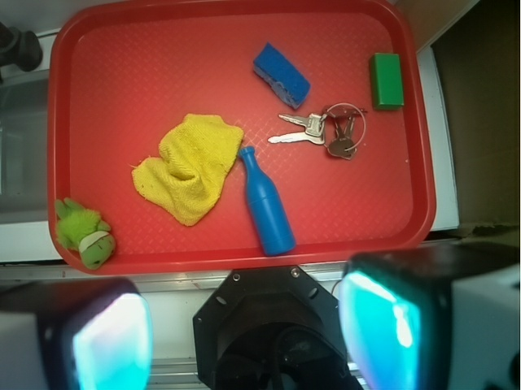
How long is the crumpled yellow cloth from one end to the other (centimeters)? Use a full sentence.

The overall length of the crumpled yellow cloth works out to 11.0 centimetres.

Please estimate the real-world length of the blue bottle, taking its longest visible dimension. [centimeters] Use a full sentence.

The length of the blue bottle is about 11.0 centimetres.

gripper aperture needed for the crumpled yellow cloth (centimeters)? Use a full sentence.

A gripper closing on the crumpled yellow cloth needs an opening of about 7.2 centimetres.

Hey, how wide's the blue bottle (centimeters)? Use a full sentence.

Measured across, the blue bottle comes to 3.0 centimetres.

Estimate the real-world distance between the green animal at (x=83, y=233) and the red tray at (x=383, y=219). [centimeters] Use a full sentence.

The 3D distance between the green animal and the red tray comes to 30.7 centimetres.

